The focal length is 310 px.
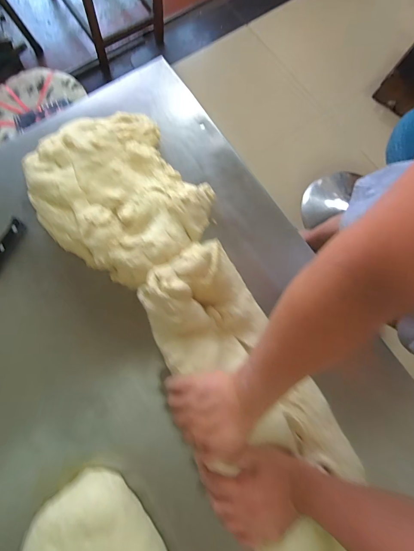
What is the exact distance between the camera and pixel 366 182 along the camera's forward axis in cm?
92.2

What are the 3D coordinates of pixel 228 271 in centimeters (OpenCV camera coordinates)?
(3.4, -1.9, 59.0)

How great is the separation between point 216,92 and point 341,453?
5.358 feet

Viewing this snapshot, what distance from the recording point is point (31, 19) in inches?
54.86

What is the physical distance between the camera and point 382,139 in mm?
1548

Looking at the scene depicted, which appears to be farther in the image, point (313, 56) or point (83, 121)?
point (313, 56)

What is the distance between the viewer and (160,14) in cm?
133.5

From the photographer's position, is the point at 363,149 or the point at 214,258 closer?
the point at 214,258

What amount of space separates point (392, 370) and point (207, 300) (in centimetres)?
37.2

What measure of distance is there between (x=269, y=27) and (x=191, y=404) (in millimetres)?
1893

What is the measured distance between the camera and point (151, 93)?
0.653 metres

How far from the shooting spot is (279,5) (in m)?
1.514

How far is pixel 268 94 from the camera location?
1551mm

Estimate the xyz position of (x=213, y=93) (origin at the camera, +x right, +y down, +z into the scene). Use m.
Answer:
(0.031, -1.024, 1.557)

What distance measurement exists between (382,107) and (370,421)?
152.8 centimetres

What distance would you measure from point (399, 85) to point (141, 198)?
1447mm

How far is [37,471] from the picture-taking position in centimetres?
56.5

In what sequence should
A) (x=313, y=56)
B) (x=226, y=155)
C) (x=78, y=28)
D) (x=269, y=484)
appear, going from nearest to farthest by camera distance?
(x=269, y=484)
(x=226, y=155)
(x=78, y=28)
(x=313, y=56)

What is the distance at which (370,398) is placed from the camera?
638 millimetres

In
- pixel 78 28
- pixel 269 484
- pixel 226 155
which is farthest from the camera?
pixel 78 28

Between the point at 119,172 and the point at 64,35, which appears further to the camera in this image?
the point at 64,35

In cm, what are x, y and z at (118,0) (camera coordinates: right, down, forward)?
(-51.9, -164.3, 149.8)

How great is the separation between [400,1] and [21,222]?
219.2 centimetres
